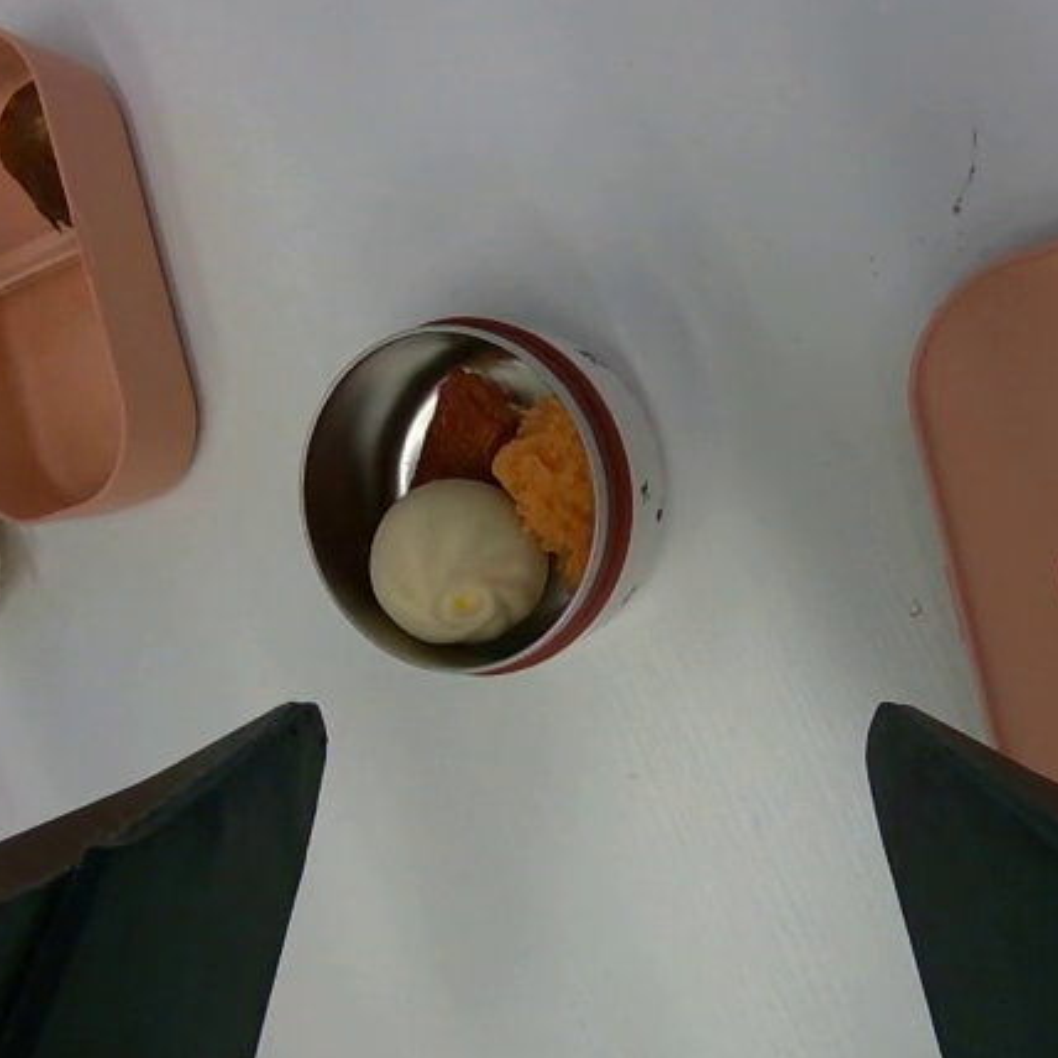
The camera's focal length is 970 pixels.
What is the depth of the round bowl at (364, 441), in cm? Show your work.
Real size ~ 12.1 cm
Edges: (302, 495), (663, 495)
Size in the image = 663 - 302 = 361 px
Distance = focal length * real size / size in the image = 970 * 12.1 / 361 = 32.5 cm
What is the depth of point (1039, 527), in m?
0.28
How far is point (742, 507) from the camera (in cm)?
32.2
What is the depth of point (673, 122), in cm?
31.0
